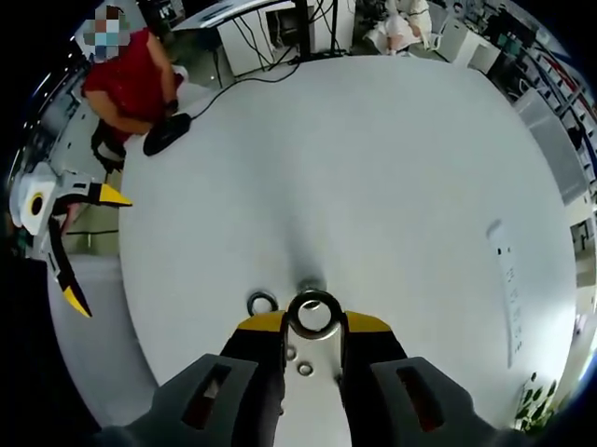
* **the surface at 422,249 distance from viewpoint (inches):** 8.2
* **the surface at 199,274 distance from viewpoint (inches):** 8.5
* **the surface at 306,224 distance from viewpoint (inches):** 8.8
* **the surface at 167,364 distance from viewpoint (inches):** 7.3
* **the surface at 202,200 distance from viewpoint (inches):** 9.4
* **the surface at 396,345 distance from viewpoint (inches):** 2.7
